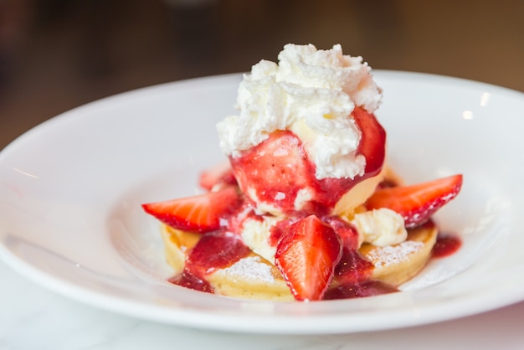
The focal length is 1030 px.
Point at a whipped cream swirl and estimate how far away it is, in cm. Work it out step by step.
Position in the image: (305, 107)
Endpoints: (217, 126), (379, 104)
Size in pixels = sqrt((379 - 217)^2 + (126 - 104)^2) = 163 px
Physical size ≈ 6.1 cm
Distance = focal length * physical size / size in pixels = 1030 * 6.1 / 163 = 38.5 cm
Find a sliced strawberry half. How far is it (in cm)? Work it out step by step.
Position in the image: (196, 210)
Endpoints: (146, 212), (239, 203)
Size in pixels = sqrt((239 - 146)^2 + (212 - 203)^2) = 93 px
Physical size ≈ 3.7 cm
Distance = focal length * physical size / size in pixels = 1030 * 3.7 / 93 = 41.0 cm
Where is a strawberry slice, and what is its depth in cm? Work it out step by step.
Position in the image: (417, 198)
Endpoints: (367, 208), (459, 190)
Size in pixels = sqrt((459 - 367)^2 + (208 - 190)^2) = 94 px
Physical size ≈ 3.7 cm
Distance = focal length * physical size / size in pixels = 1030 * 3.7 / 94 = 40.5 cm
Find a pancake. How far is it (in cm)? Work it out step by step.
Position in the image: (272, 280)
Endpoints: (174, 270), (428, 259)
Size in pixels = sqrt((428 - 174)^2 + (270 - 259)^2) = 254 px
Physical size ≈ 9.5 cm
Distance = focal length * physical size / size in pixels = 1030 * 9.5 / 254 = 38.5 cm
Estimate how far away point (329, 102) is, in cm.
37.8
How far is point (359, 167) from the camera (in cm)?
38.2
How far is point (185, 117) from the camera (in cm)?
49.8
